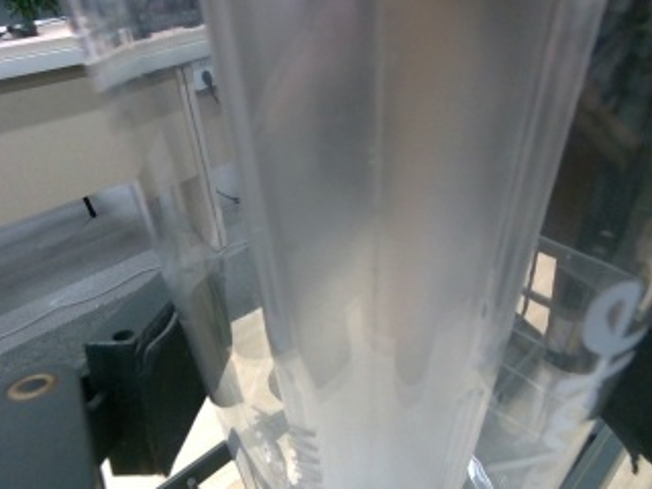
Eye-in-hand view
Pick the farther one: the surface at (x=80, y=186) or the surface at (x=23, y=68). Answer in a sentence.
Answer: It would be the surface at (x=80, y=186).
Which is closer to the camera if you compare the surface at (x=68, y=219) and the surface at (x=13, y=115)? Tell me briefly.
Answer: The surface at (x=13, y=115).
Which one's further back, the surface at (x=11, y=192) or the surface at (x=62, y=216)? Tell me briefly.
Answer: Probably the surface at (x=62, y=216).
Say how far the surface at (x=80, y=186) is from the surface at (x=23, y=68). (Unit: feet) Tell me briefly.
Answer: 1.1 feet or so.
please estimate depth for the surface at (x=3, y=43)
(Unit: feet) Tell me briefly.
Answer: 3.7 feet or so.
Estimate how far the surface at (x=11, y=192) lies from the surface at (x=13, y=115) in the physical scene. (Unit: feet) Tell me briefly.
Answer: Best guess: 0.7 feet.
